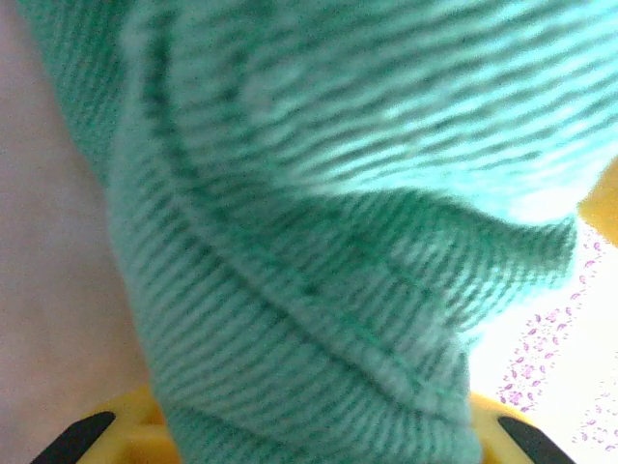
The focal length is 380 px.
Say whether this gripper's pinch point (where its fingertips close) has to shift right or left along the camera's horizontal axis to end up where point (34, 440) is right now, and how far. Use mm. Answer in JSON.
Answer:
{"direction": "left", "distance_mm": 52}

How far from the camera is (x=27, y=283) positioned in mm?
61

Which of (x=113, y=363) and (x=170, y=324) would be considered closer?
(x=170, y=324)

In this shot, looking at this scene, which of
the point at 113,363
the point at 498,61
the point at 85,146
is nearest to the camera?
the point at 498,61

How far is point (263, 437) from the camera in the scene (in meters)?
0.052

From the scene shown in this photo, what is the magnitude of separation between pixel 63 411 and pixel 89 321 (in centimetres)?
1.9

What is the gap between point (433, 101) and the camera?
0.139 ft

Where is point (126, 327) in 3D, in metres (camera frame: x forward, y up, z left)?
(0.083, -0.020, 0.038)

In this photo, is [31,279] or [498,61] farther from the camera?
[31,279]

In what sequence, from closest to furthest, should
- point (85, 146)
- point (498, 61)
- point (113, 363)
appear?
point (498, 61), point (85, 146), point (113, 363)

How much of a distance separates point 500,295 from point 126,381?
0.081 m

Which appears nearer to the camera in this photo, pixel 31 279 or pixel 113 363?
pixel 31 279

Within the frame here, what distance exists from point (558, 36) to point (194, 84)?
41 mm

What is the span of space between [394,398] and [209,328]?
0.027 meters

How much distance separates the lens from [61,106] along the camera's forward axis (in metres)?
0.057

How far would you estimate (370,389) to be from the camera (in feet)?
0.163

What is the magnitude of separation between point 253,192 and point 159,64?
0.021 metres

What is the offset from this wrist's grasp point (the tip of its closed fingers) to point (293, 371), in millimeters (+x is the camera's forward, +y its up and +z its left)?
(-45, 17, 2)

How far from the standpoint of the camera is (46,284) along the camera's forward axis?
0.209 feet

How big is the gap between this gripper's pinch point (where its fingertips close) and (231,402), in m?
0.044

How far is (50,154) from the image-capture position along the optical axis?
5.8cm

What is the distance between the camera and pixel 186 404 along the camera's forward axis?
56mm

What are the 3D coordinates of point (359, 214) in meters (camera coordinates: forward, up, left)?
(0.053, 0.003, -0.008)

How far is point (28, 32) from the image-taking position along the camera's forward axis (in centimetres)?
5.1

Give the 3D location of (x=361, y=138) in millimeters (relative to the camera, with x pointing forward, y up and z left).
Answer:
(45, 11, -7)
